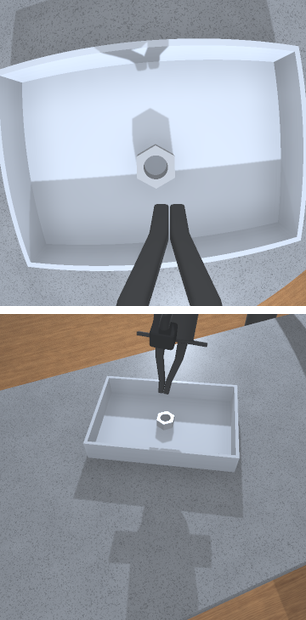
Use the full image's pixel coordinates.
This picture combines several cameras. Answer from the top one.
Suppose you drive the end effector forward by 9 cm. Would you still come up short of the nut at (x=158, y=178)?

No.

